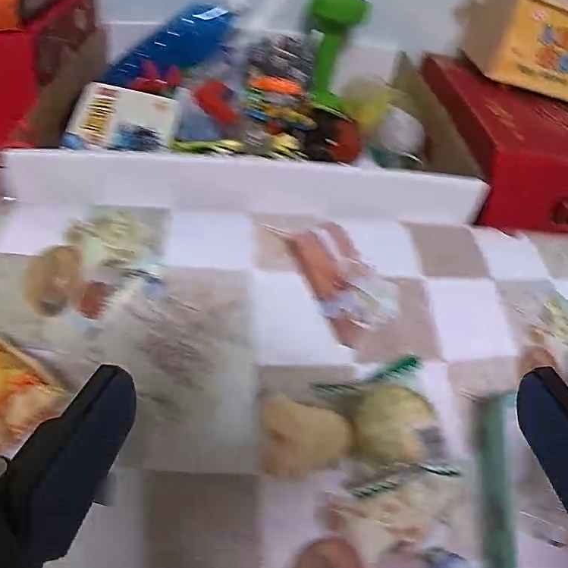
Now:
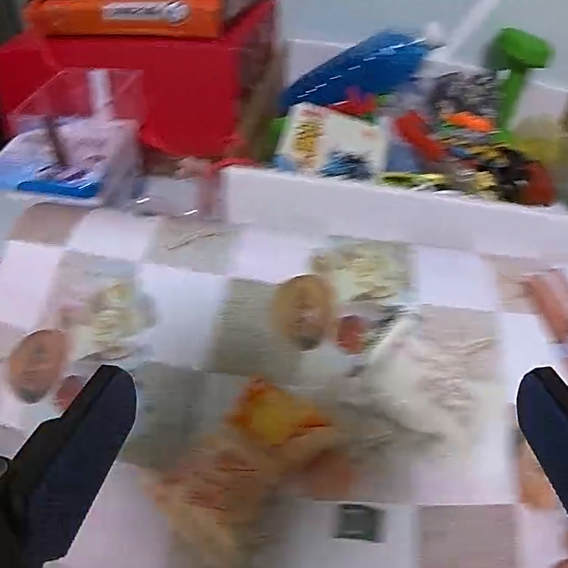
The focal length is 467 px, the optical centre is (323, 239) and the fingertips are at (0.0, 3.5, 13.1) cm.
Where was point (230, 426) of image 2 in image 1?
out of view
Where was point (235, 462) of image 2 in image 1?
out of view
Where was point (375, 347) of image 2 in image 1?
[110, 310]
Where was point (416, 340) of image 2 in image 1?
[148, 301]
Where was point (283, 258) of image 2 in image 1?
[45, 231]
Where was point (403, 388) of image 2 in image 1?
[127, 349]
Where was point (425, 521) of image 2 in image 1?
[149, 486]
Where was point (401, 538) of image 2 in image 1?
[127, 503]
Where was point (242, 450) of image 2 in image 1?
out of view
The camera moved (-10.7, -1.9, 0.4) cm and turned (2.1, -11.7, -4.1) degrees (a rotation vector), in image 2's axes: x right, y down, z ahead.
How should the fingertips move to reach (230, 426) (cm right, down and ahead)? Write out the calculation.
In image 1: out of view, so can't triangulate
Depth ≈ 20.2 cm
Right of the camera ≈ -4.3 cm
Down from the camera ≈ 8.7 cm
From the fingertips = (right, down, depth) − fingertips = (-4.3, 8.7, 20.2) − (0.0, 3.5, 13.1) = (-4.3, 5.2, 7.1) cm
Between the fingers? no
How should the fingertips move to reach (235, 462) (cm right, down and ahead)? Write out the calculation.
In image 1: out of view, so can't triangulate
Depth ≈ 18.6 cm
Right of the camera ≈ -3.9 cm
Down from the camera ≈ 9.8 cm
From the fingertips = (right, down, depth) − fingertips = (-3.9, 9.8, 18.6) − (0.0, 3.5, 13.1) = (-3.9, 6.3, 5.5) cm
Between the fingers? no
